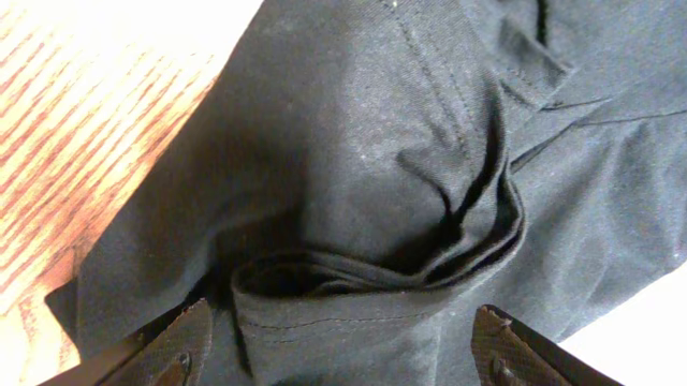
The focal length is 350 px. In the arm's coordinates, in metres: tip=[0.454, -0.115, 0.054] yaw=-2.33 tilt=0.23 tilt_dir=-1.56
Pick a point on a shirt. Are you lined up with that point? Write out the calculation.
Shirt: pixel (354, 140)
Going straight down, the gripper lands at: (321, 239)
Gap right in the image: about 0.013 m
Gap up in the image: about 0.041 m
Image right, in the arm's axes = (cos(yaw), sin(yaw)) = (cos(-2.33), sin(-2.33)) = (-0.688, -0.725)
Image up, in the arm's axes = (-sin(yaw), cos(yaw)) = (0.725, -0.688)
Move = gap right * image right + gap up * image up = 0.013 * (-0.688, -0.725) + 0.041 * (0.725, -0.688) = (0.021, -0.038) m
Goal = tip + move = (0.454, -0.115) + (0.021, -0.038) = (0.475, -0.153) m
Distance to move = sqrt(0.021^2 + (-0.038)^2) = 0.043 m
Lined up (within 0.02 m)? 0.043 >= 0.02, so no
